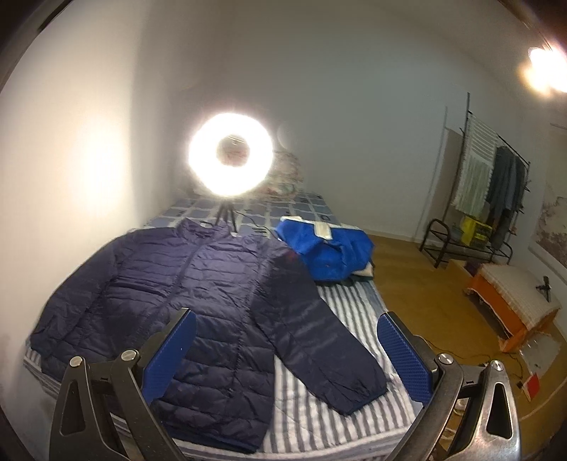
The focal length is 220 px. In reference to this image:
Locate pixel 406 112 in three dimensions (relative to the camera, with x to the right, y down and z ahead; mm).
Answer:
(1077, -1137, 1424)

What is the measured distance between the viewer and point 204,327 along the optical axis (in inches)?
16.34

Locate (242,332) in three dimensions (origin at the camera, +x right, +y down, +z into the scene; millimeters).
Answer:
(-85, 186, 431)

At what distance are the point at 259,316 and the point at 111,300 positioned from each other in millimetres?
380

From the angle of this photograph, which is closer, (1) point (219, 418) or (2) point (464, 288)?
(1) point (219, 418)

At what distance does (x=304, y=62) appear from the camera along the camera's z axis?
127.7cm

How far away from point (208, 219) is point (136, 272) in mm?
558

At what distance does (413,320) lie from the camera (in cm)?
102.3

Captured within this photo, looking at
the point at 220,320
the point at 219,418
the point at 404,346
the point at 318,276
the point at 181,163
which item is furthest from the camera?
the point at 181,163

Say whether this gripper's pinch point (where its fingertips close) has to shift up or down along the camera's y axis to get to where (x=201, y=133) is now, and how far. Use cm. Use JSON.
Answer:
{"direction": "up", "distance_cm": 40.2}

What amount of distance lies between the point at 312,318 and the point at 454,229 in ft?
6.408

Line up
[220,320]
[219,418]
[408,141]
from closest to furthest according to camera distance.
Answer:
[219,418] < [220,320] < [408,141]

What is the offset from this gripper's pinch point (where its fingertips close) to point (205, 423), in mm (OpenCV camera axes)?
(-120, 240, 107)

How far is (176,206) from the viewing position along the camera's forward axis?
1130mm

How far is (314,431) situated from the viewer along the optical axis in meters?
0.255

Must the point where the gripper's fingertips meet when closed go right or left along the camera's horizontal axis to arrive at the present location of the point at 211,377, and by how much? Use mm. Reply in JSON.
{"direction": "left", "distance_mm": 127}

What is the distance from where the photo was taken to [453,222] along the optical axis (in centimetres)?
177.0

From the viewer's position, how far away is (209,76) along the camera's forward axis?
1117 millimetres

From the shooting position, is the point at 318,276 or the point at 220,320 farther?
the point at 318,276

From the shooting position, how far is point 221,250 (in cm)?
70.8

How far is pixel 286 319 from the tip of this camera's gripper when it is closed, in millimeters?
375

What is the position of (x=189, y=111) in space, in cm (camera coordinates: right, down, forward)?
(-55.1, -78.0, 103.8)

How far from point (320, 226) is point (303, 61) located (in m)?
1.450

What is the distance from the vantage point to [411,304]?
1152 mm

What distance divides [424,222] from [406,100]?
123.0 centimetres

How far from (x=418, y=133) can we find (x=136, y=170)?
210.3 cm

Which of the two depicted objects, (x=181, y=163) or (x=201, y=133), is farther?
(x=181, y=163)
